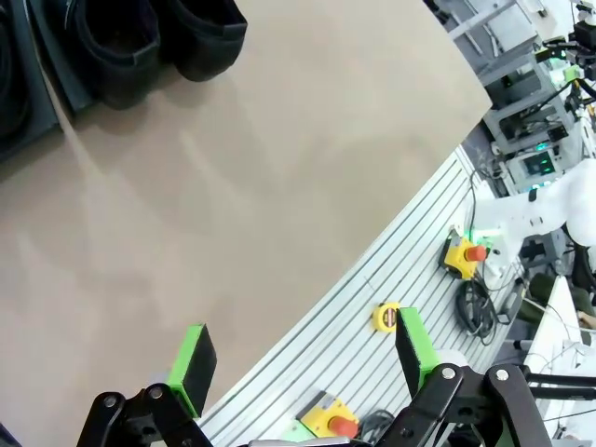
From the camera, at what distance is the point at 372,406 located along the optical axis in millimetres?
635

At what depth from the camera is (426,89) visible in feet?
2.141

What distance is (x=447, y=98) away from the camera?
686 millimetres

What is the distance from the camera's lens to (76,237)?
0.329 meters

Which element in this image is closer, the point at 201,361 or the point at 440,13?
the point at 201,361

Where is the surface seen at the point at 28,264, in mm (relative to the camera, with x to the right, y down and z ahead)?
(-309, 40, 295)

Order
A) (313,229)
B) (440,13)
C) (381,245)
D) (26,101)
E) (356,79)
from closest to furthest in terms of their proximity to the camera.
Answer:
(26,101) < (313,229) < (356,79) < (381,245) < (440,13)

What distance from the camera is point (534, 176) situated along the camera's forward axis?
2363 millimetres

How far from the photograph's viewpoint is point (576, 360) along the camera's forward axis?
856 millimetres

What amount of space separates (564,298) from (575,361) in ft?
0.834

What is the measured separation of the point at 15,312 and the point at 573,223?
0.996 m

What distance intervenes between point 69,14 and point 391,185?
0.517 metres

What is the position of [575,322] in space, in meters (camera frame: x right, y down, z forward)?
(1.021, 0.346, 0.922)

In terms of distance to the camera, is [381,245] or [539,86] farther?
[539,86]

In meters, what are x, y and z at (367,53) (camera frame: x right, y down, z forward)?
(0.129, -0.339, 0.586)

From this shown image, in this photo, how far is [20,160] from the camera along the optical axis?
0.303 metres

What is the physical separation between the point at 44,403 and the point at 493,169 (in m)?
2.805

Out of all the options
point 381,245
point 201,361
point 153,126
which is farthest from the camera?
point 381,245

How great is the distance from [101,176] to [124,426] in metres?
0.344

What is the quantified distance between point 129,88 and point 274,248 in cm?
26.3

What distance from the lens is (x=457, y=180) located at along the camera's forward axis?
86.1 centimetres

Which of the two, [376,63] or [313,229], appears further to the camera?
[376,63]

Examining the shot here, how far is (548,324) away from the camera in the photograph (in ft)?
2.691
